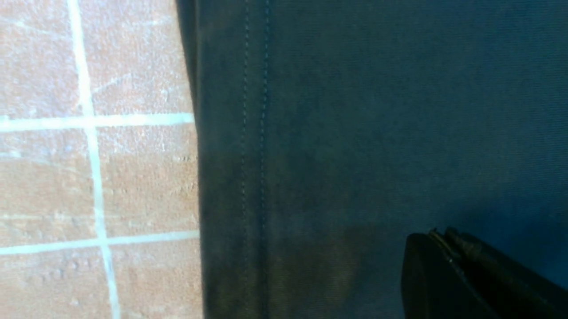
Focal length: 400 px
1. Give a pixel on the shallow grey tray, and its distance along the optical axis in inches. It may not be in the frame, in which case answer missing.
missing
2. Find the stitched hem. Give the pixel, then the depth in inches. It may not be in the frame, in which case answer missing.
(255, 133), 5 in
